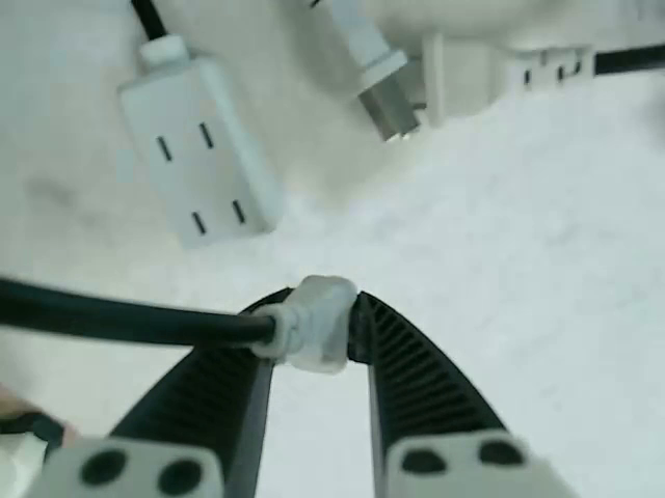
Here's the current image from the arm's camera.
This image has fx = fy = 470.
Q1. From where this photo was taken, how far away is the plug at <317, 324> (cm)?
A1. 11.9 cm

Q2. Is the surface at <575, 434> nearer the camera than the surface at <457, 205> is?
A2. nope

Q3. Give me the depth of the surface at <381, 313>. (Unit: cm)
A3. 12.3 cm

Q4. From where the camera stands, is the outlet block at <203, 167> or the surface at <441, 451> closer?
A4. the surface at <441, 451>

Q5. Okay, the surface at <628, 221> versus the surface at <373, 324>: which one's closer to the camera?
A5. the surface at <373, 324>

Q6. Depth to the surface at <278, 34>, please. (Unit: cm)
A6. 13.0 cm

